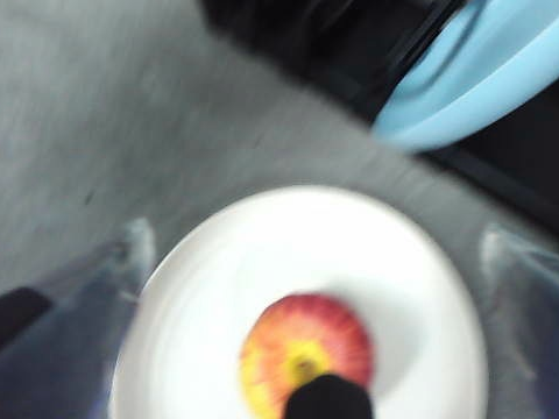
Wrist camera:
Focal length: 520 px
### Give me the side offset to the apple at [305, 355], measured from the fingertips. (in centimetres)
left by 0.7 cm

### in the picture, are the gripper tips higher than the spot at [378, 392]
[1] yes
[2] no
1

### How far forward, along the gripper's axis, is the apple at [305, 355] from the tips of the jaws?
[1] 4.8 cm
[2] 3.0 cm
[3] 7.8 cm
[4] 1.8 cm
3

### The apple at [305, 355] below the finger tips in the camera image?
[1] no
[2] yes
2

